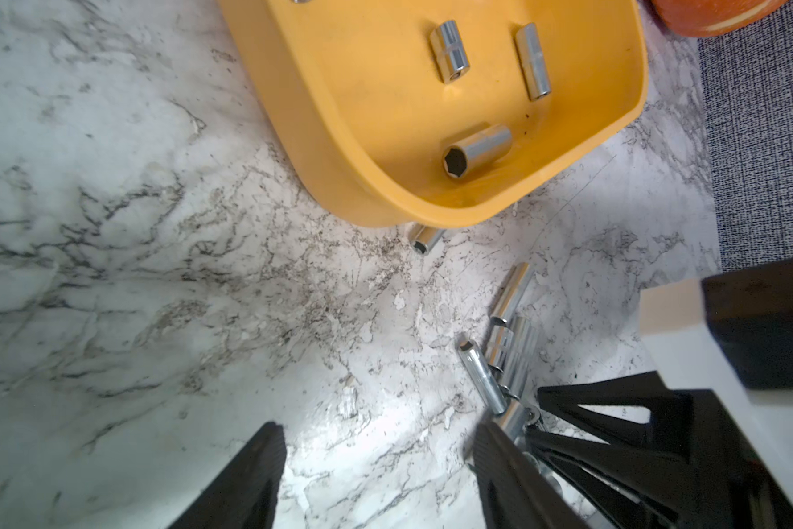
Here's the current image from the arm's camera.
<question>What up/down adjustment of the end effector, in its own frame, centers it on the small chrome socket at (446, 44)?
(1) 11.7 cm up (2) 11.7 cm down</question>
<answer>1</answer>
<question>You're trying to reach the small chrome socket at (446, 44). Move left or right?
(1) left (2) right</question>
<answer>2</answer>
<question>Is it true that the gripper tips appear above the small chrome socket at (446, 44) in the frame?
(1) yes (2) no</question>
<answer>2</answer>
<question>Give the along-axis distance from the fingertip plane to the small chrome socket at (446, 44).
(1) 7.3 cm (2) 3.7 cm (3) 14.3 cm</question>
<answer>3</answer>
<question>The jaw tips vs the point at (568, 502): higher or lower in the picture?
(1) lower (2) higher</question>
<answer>2</answer>
